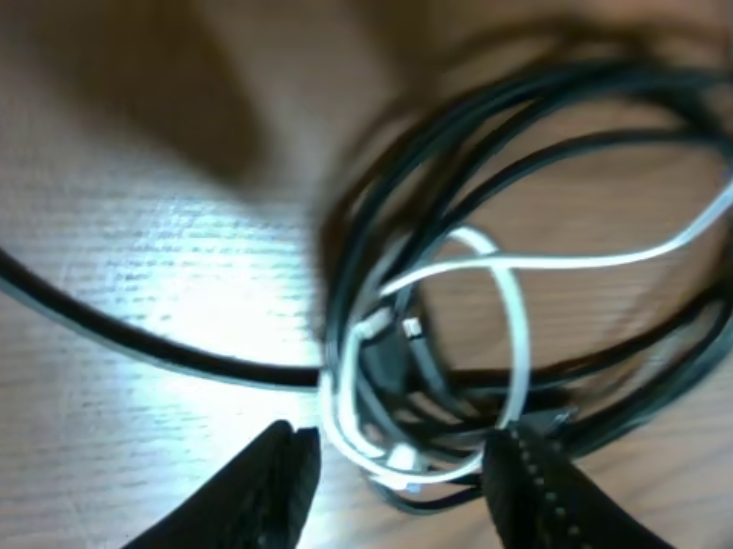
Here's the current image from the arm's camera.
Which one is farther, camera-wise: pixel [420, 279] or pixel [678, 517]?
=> pixel [678, 517]
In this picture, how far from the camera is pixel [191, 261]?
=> 0.125 meters
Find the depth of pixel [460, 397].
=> 0.170 meters
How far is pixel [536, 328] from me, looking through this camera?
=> 0.172 meters
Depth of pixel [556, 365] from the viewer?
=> 0.186 meters
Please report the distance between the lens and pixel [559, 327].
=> 0.175 meters
